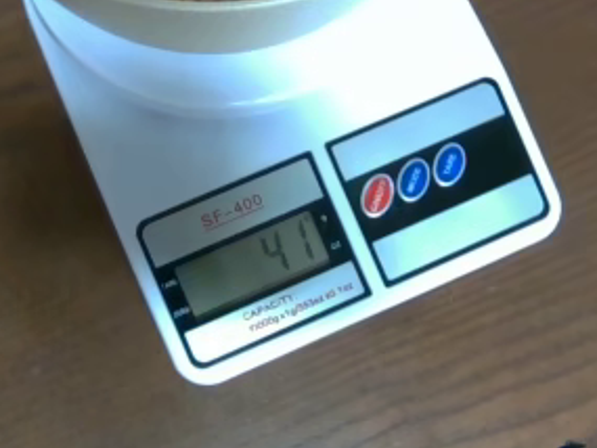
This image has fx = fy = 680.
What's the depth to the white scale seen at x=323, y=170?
Around 24.4 centimetres

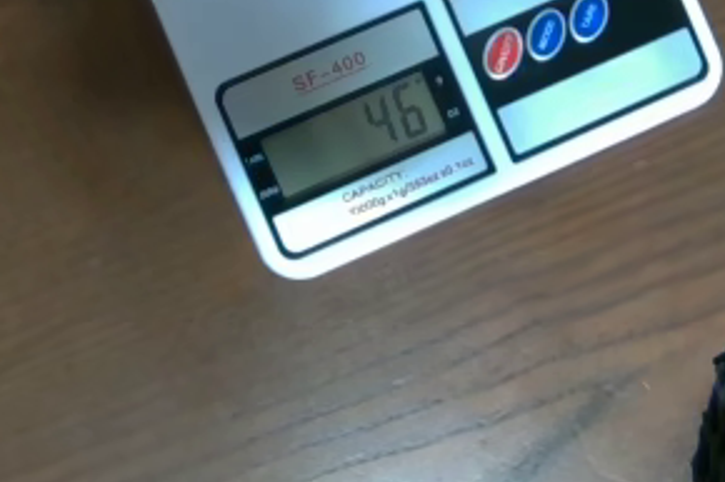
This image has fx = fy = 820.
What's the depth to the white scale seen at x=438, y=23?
Around 24.3 centimetres

